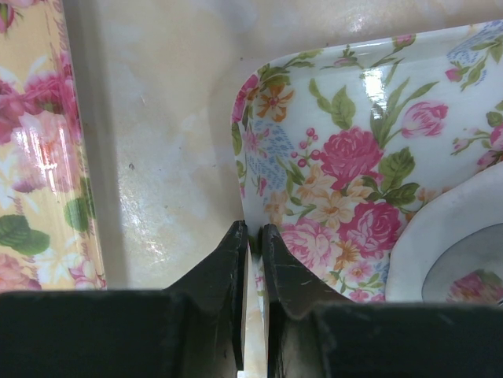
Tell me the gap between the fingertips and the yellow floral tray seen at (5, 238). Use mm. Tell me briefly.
Measured from the fingertips, the yellow floral tray seen at (5, 238) is 105 mm away.
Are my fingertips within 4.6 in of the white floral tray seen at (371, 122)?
Yes
